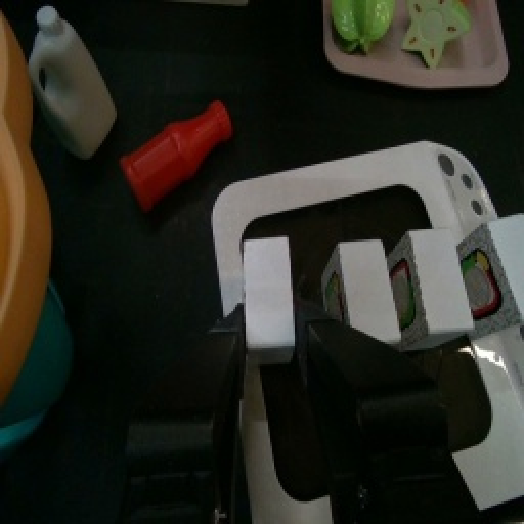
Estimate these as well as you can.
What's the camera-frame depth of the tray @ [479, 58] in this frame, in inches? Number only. 10.3
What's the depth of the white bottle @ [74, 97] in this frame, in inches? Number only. 7.8
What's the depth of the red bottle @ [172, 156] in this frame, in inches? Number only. 7.9
